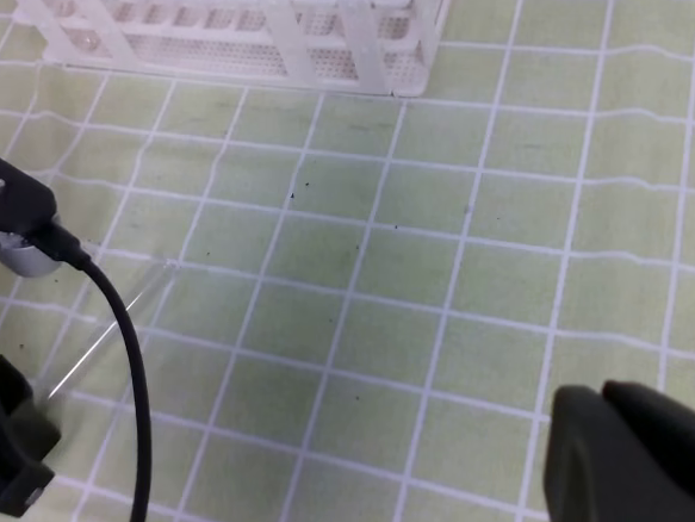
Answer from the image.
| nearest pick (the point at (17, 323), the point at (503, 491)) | The point at (503, 491) |
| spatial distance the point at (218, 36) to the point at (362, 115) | 8.9 centimetres |
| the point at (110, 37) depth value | 41.8 centimetres |
